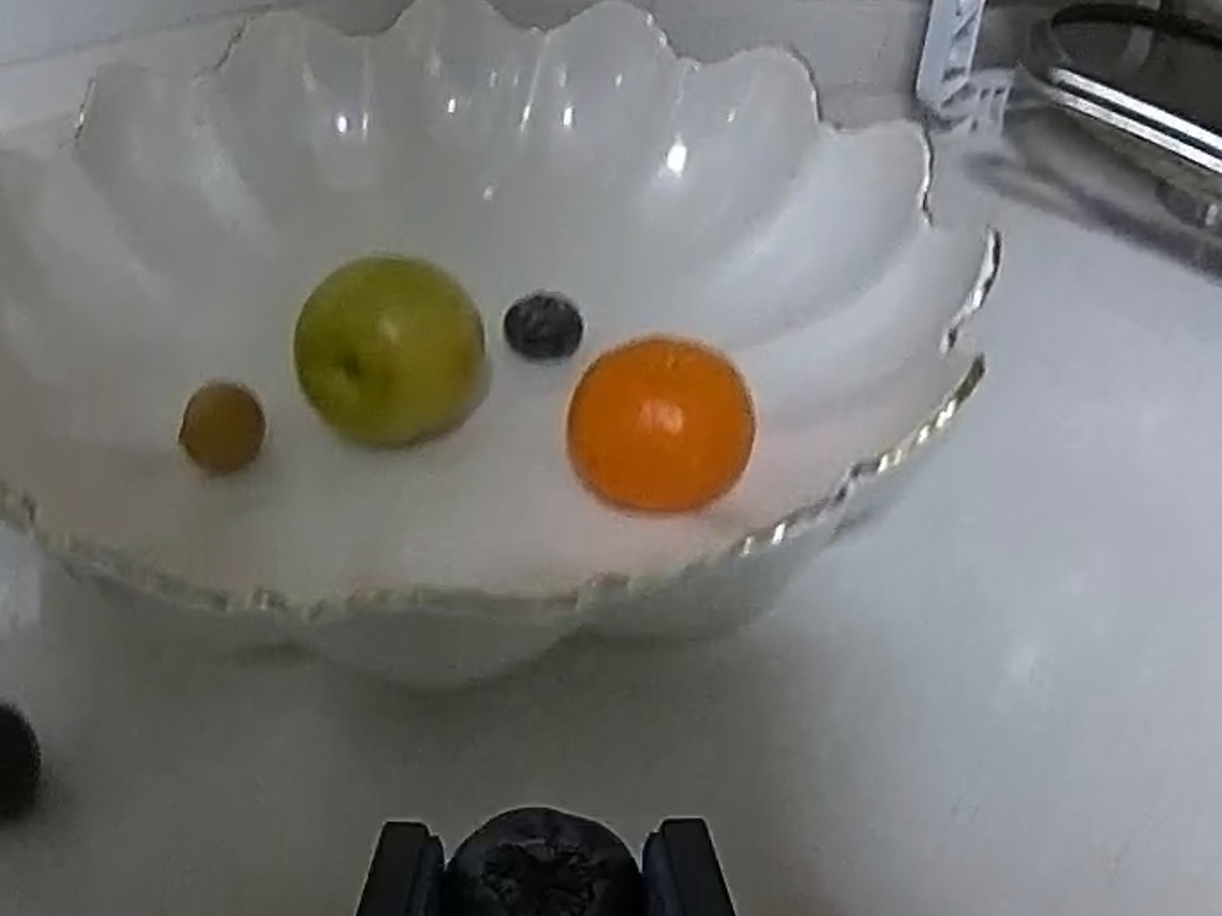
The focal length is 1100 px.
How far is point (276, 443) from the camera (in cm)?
28.8
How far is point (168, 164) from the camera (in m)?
0.332
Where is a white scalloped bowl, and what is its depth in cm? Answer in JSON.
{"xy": [134, 262], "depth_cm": 32.2}
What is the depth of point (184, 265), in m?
0.331
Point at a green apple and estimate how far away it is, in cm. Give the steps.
Location: (392, 342)
Endpoints: (294, 351), (486, 351)
Span in the image = 486 - 294 = 192 px
Physical span: about 4.8 cm
Depth = focal length * physical span / span in the image = 1100 * 4.8 / 192 = 27.5 cm
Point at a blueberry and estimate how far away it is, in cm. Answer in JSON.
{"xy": [539, 888], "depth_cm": 11.2}
